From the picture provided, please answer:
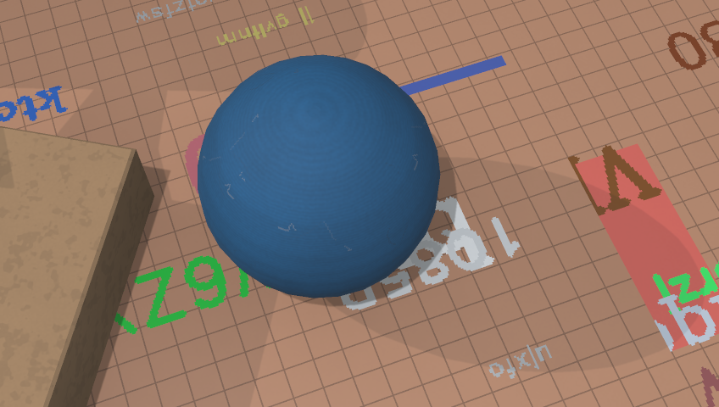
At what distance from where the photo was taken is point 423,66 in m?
0.305

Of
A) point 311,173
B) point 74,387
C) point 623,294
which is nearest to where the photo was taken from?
point 311,173

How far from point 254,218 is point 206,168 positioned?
20 mm

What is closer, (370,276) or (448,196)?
(370,276)

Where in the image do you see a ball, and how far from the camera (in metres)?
(318, 176), 0.223 metres

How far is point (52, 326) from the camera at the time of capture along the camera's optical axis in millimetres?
238

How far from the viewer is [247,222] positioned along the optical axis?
230 mm

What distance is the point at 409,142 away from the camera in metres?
0.234

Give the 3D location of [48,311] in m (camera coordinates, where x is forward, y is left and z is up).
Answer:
(0.239, 0.074, -0.026)

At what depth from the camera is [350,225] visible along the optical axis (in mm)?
226

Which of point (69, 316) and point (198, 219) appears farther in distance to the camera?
point (198, 219)

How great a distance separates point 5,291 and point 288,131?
0.080 metres

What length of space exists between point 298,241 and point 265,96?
0.034m

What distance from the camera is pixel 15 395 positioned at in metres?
0.230

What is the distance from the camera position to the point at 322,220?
0.225 meters

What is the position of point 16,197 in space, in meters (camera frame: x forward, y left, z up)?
(0.253, 0.086, 0.001)

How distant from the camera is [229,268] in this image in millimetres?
275

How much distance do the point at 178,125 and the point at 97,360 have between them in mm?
75
